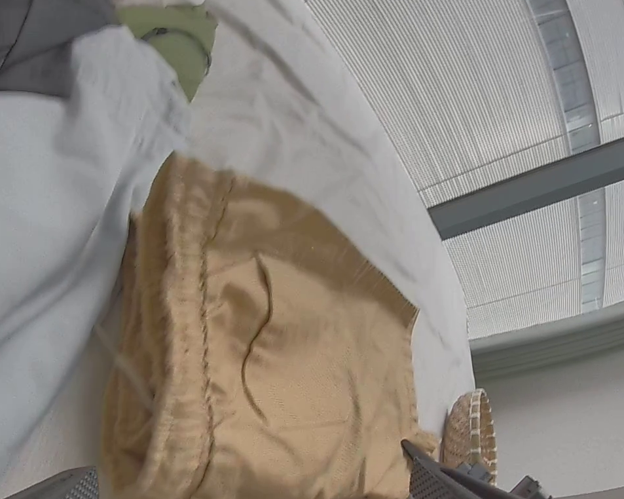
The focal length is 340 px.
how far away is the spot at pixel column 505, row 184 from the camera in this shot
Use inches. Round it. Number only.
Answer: 55
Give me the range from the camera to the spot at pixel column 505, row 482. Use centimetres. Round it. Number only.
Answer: 149
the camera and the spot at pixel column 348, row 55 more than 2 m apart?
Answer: no
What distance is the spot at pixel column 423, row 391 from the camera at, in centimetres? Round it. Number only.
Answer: 55
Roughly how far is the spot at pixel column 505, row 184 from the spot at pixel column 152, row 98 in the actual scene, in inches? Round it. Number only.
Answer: 60
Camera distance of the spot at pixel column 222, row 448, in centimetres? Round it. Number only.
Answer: 12
